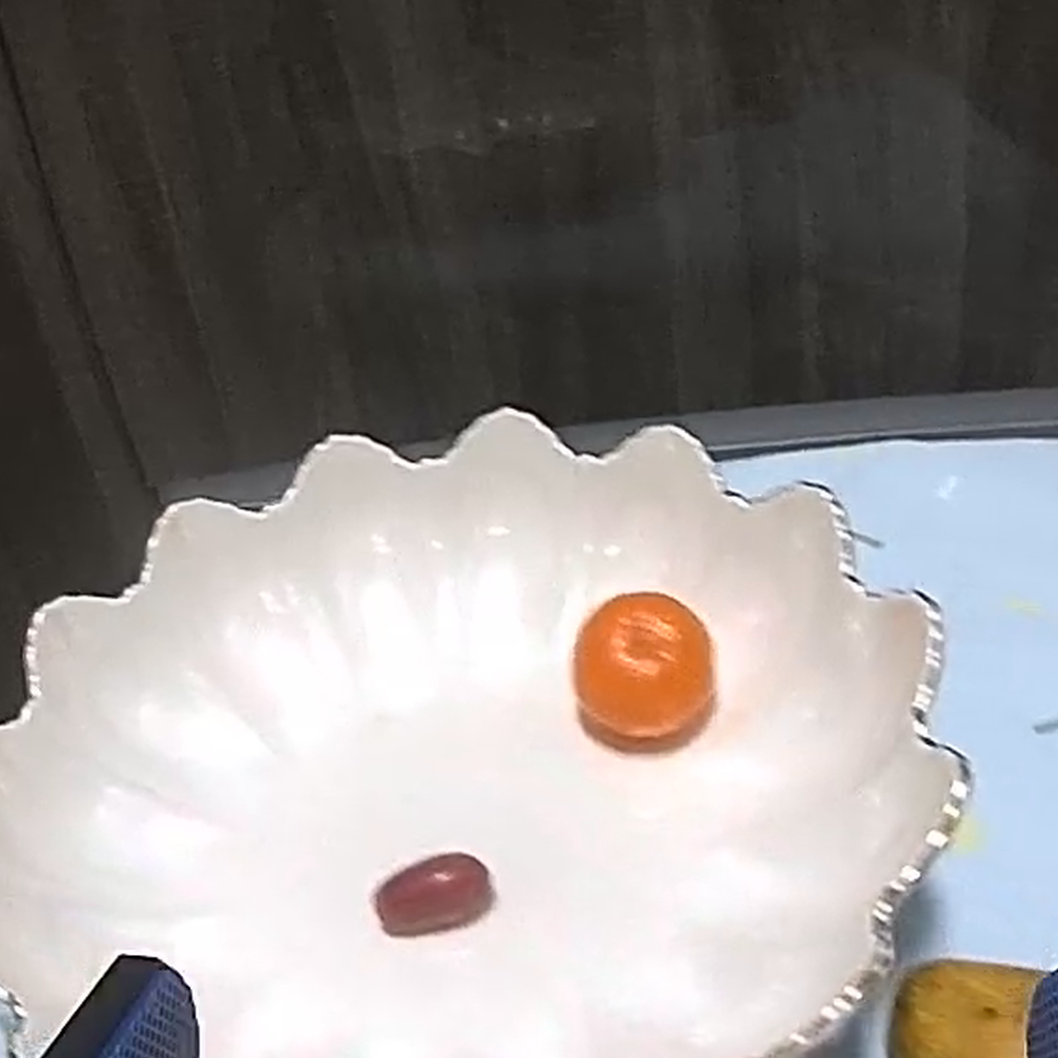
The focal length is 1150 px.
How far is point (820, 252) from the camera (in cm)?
55.7
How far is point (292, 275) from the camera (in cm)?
55.1
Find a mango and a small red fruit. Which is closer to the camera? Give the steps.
Mango: at (952, 1047), depth ~ 25.3 cm
Small red fruit: at (433, 890), depth ~ 31.2 cm
Comparison: 25.3 < 31.2
Closer to the camera: mango
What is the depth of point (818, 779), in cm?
32.8
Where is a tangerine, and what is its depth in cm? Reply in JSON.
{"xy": [644, 668], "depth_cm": 34.8}
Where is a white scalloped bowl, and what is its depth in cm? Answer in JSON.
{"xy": [180, 734], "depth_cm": 36.1}
